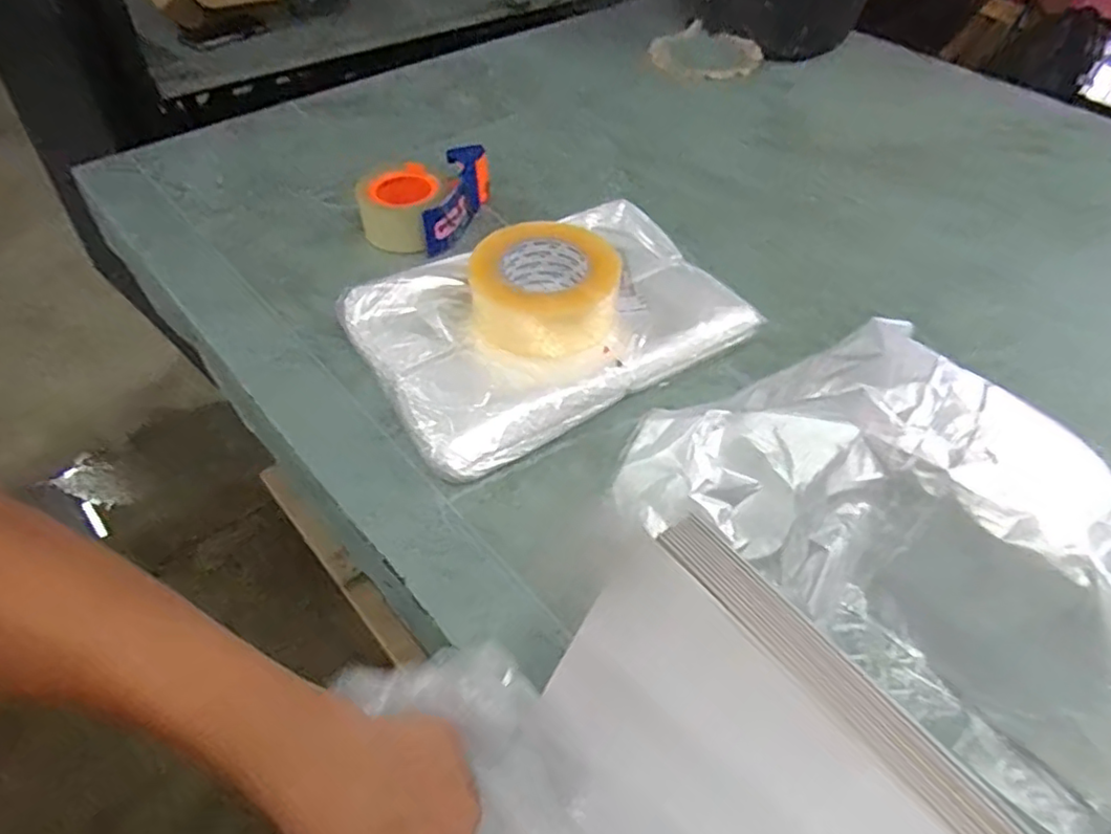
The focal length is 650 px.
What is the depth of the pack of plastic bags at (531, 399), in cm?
61.1
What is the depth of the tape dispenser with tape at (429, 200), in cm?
74.1
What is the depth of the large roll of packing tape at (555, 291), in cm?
58.9
